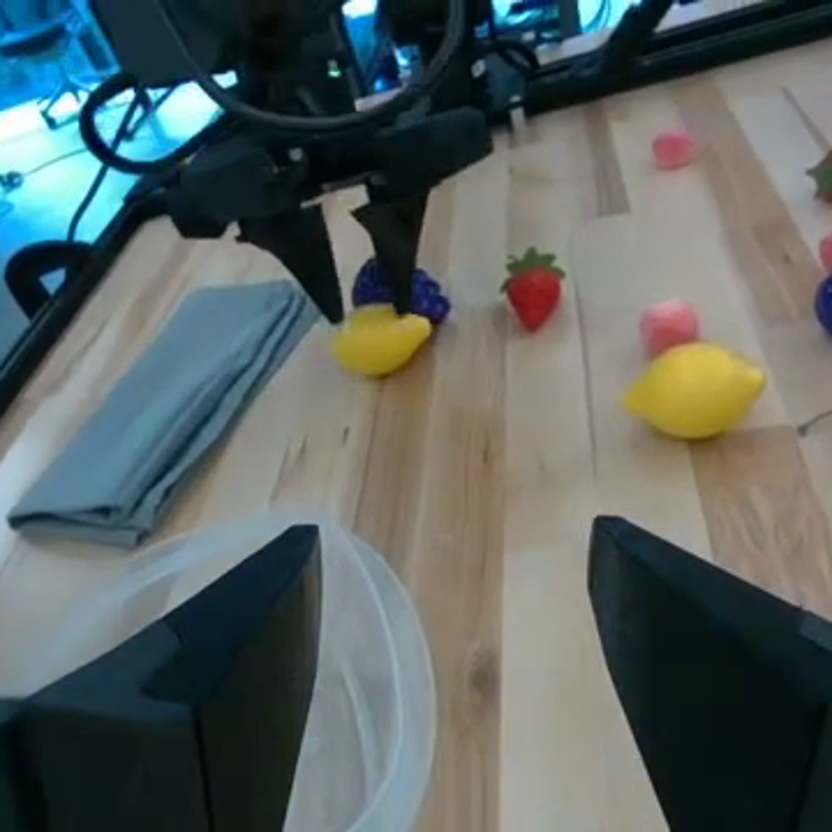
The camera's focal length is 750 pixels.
**Question:** Which way should the grey-blue cloth at [100, 498] slide to reach the farther side edge of the photo, left or right?
**Answer:** right

**Question:** In the horizontal range covered by the yellow fruit at [701, 384] and the red strawberry at [530, 287], is the yellow fruit at [701, 384] at the left or right end?
**Answer:** right

**Question:** If objects are stored in an array ordered by image column, with index 0 at the left, which gets the last index: the yellow fruit at [701, 384] or the red strawberry at [530, 287]?
**Answer:** the yellow fruit

**Question:** If this picture were projected onto a screen, which side would the grey-blue cloth at [100, 498] be on for the audience in front: left or right?
**Answer:** left

